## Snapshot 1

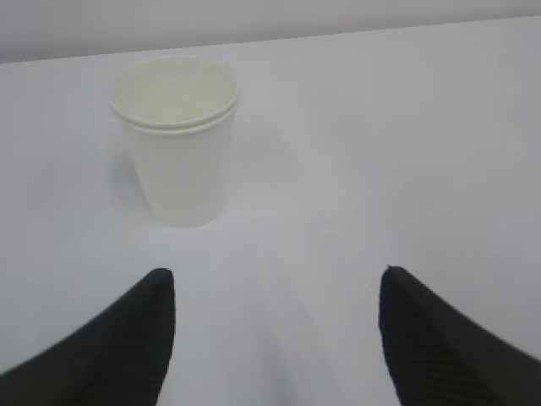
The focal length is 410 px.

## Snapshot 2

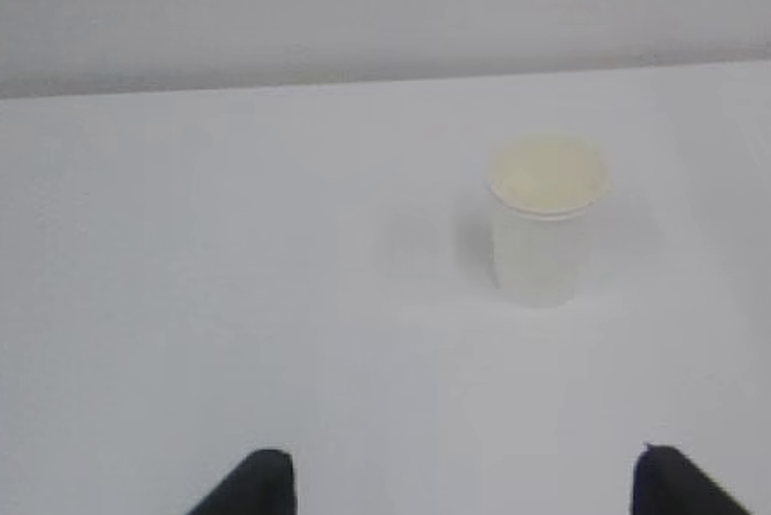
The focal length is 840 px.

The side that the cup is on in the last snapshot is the right.
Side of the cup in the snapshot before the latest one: left.
